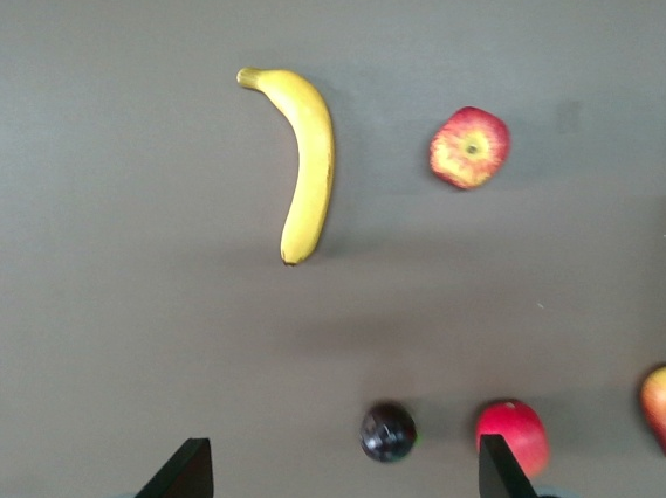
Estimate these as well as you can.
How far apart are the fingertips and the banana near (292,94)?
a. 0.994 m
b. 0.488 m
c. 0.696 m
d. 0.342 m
d
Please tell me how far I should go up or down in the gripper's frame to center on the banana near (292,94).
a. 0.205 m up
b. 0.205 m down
a
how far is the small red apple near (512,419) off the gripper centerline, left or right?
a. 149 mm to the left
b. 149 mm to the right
b
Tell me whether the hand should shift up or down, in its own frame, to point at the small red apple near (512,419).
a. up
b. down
b
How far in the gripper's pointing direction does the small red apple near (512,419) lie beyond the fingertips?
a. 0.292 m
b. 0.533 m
a
